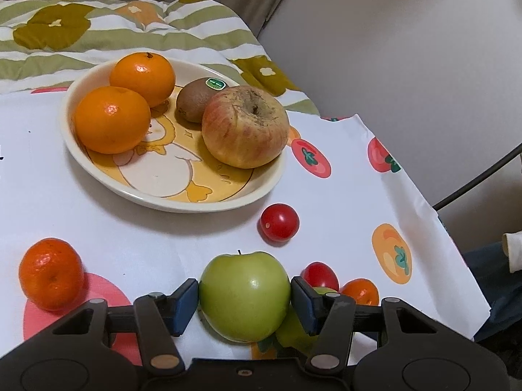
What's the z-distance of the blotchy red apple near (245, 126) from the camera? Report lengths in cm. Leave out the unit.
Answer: 18.7
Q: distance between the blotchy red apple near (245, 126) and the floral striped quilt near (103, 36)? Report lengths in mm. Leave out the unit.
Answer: 638
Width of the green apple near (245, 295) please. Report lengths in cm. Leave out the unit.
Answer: 5.0
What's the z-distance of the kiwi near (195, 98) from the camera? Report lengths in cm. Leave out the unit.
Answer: 22.2
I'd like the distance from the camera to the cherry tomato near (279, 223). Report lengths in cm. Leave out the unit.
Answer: 20.8
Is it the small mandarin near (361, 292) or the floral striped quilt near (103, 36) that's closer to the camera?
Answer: small mandarin
